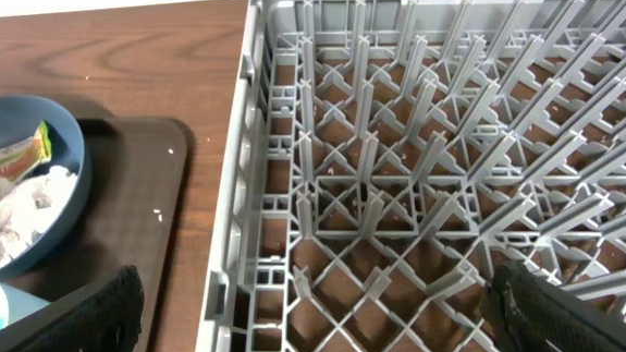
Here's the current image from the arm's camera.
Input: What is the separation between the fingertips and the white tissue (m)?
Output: 0.355 m
